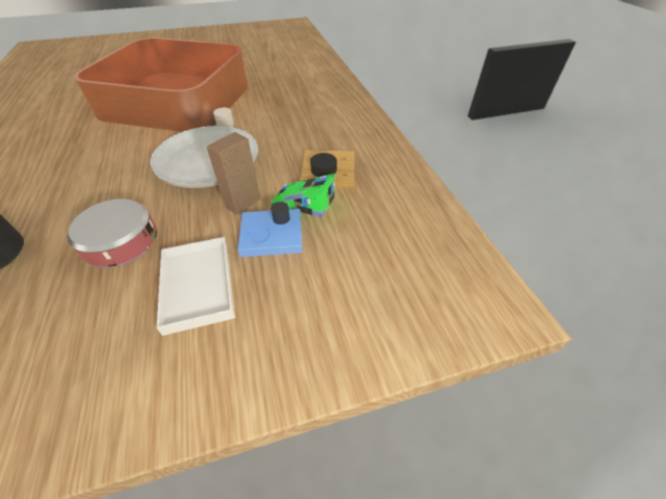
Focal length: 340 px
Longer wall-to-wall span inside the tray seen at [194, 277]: 10 centimeters
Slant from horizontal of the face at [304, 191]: 27 deg
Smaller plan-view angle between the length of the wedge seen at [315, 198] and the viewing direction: 68 deg
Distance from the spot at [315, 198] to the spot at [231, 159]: 11 centimeters
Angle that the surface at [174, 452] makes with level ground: 0 deg
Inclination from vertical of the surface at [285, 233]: 90 deg
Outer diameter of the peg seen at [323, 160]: 4 centimeters
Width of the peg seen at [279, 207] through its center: 2 centimeters
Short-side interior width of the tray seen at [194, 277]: 7 centimeters
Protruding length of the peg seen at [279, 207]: 2 centimeters
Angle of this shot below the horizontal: 49 deg
